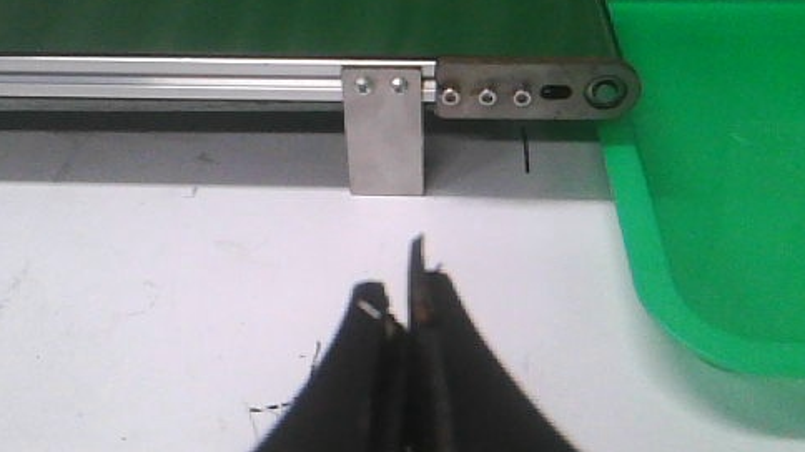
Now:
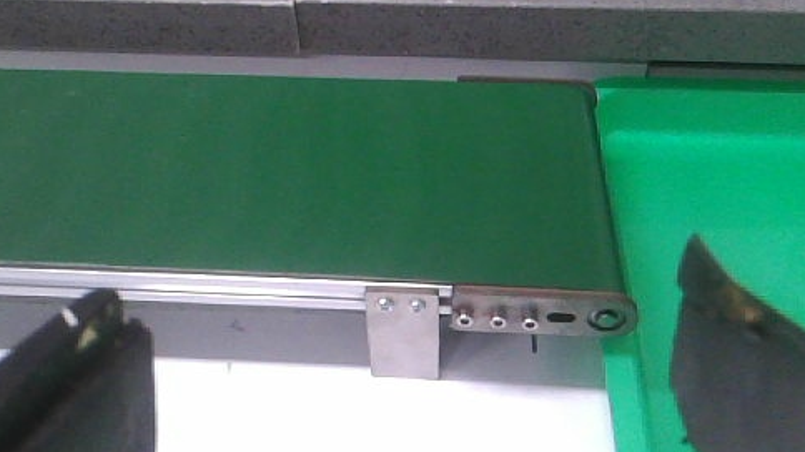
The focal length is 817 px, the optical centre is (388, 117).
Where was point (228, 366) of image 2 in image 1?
[193, 191]
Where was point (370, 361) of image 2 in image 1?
[348, 175]
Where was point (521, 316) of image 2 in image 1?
[512, 91]
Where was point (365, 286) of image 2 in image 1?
[341, 65]
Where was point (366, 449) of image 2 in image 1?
[343, 253]
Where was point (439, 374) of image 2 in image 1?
[425, 189]
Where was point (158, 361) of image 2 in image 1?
[116, 186]
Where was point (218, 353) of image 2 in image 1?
[183, 179]
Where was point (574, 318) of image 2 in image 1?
[570, 92]
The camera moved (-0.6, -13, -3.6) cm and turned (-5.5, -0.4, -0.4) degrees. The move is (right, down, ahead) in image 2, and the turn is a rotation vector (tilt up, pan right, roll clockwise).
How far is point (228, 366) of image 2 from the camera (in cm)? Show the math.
In image 1: (193, 191)
Lens distortion: small
Corrected for the turn = (193, 191) rotated by (5.5, 0.4, 0.4) degrees = (200, 111)
Shift in y = 111 - 366 = -255 px
Pixels from centre = 111 - 117 = -6 px
Depth = (focal length * move down - pixels from centre * move ahead) / shift = (817 * (-13) - (-6) * (-3.6)) / (-255) = (-10621 - 21.6) / (-255) = -10642.6 / (-255) = 41.7 cm
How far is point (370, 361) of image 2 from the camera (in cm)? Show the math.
In image 1: (348, 175)
Lens distortion: small
Corrected for the turn = (348, 175) rotated by (5.5, 0.4, 0.4) degrees = (354, 96)
Shift in y = 96 - 361 = -265 px
Pixels from centre = 96 - 117 = -21 px
Depth = (focal length * move down - pixels from centre * move ahead) / shift = (817 * (-13) - (-21) * (-3.6)) / (-265) = (-10621 - 75.6) / (-265) = -10696.6 / (-265) = 40.4 cm
